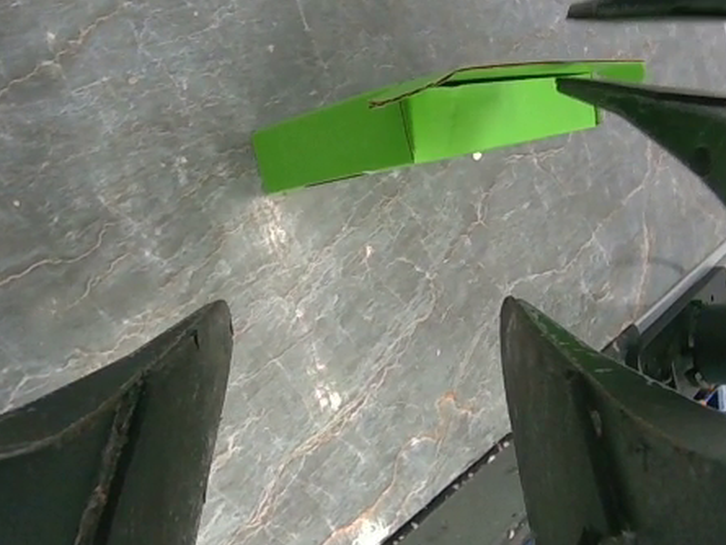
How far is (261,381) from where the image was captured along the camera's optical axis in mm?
249

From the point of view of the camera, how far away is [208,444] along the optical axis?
0.13 meters

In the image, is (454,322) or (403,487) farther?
(454,322)

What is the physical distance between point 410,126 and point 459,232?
14.5cm

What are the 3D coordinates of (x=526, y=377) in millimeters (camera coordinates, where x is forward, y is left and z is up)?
(126, -32, -20)

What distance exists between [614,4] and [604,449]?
145 millimetres

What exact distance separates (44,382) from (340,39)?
7.23 inches

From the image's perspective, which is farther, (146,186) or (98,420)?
(146,186)

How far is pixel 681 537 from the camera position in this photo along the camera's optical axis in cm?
6.5

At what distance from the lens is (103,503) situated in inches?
3.25

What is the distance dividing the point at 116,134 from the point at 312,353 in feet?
0.37

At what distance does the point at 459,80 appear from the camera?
0.20m

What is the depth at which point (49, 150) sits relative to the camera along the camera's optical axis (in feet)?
0.65

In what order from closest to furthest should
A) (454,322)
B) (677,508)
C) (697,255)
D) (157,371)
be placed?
(677,508) < (157,371) < (454,322) < (697,255)

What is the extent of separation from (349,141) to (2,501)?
6.55 inches

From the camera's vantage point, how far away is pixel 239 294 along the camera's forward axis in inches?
9.59

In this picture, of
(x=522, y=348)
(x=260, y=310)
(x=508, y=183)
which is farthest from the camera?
(x=508, y=183)

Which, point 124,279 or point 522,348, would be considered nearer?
point 522,348

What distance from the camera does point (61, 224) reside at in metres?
0.20

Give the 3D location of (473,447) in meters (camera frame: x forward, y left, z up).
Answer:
(0.333, -0.057, -0.090)

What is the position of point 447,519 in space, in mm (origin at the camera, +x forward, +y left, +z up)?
(316, -41, -119)

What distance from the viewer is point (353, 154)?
0.21 meters

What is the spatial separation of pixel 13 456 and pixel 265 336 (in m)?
0.19
